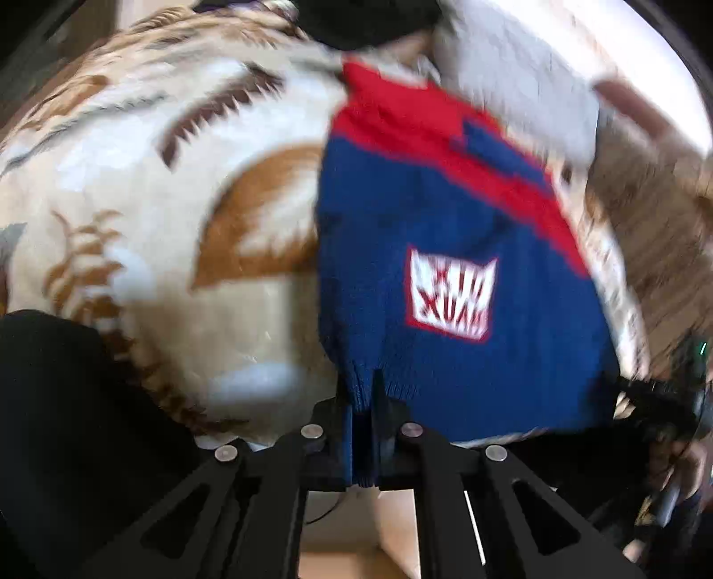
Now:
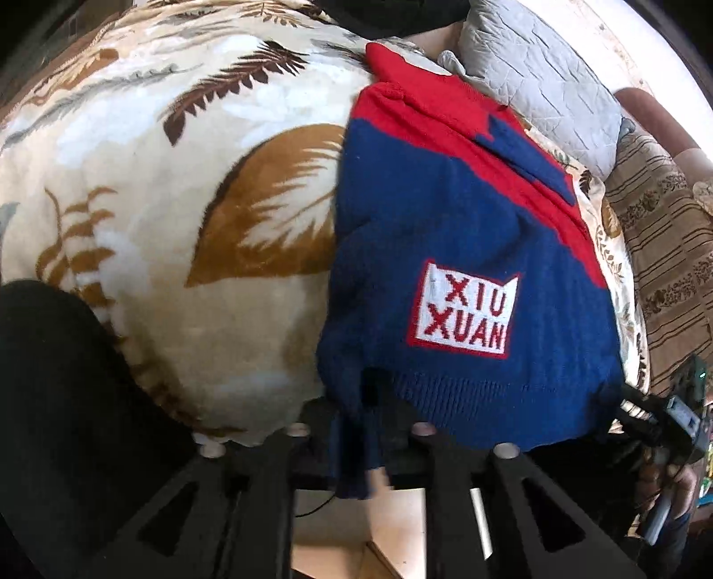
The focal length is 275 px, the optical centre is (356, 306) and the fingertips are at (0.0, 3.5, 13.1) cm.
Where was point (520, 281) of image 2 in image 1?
[497, 267]
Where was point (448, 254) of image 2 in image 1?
[429, 245]
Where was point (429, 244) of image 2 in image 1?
[409, 237]
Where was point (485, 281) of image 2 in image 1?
[464, 270]
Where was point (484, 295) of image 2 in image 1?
[464, 282]
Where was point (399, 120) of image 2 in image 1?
[374, 132]
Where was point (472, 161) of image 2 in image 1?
[447, 165]
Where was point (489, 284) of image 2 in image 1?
[468, 272]
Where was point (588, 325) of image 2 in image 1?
[574, 311]
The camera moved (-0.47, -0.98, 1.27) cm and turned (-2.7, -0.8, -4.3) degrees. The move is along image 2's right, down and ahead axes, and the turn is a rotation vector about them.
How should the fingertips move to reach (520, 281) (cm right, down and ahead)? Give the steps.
In image 1: (497, 267)
Lens distortion: too large to triangulate
Estimated depth ≈ 16.3 cm
Right of the camera ≈ 11.2 cm
Down from the camera ≈ -1.7 cm
From the fingertips = (right, down, depth) - fingertips = (11.2, -1.7, 16.3) - (0.0, 3.5, 13.1) = (11.2, -5.2, 3.2) cm
If I closed now, would that point be between the fingertips? no
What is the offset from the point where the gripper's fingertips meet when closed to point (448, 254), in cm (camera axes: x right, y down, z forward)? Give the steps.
In image 1: (429, 245)
Lens distortion: too large to triangulate
Estimated depth ≈ 14.5 cm
Right of the camera ≈ 5.2 cm
Down from the camera ≈ -2.9 cm
From the fingertips = (right, down, depth) - fingertips = (5.2, -2.9, 14.5) - (0.0, 3.5, 13.1) = (5.2, -6.4, 1.4) cm
If I closed now, would that point be between the fingertips? no
